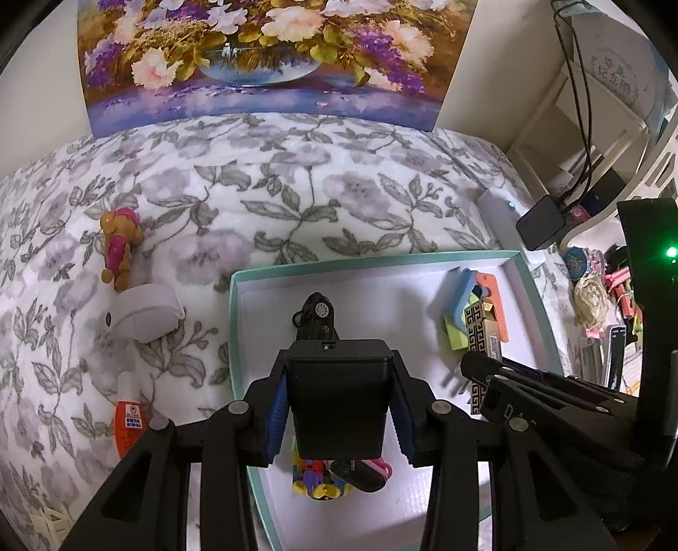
1. What's the z-distance of the black plug adapter @ (339, 408) from the camera?
~3.8 inches
2. Does the black toy car @ (316, 316) lie beyond 9.5 inches of the camera?
no
3. Along the viewing direction, how far away is the orange bottle @ (128, 420)?
~4.8 inches
4. Estimate the distance that separates the teal-rimmed white tray @ (374, 262) and the black plug adapter @ (339, 408).
~5.3 inches
